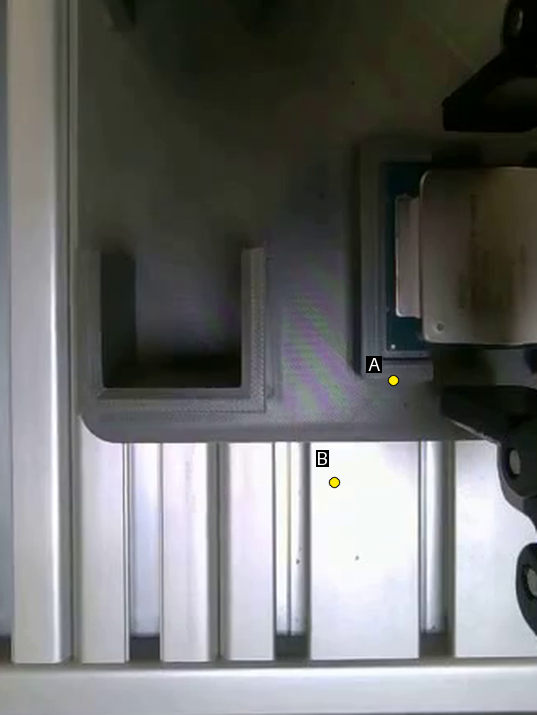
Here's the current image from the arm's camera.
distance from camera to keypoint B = 174 mm.
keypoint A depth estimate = 164 mm.
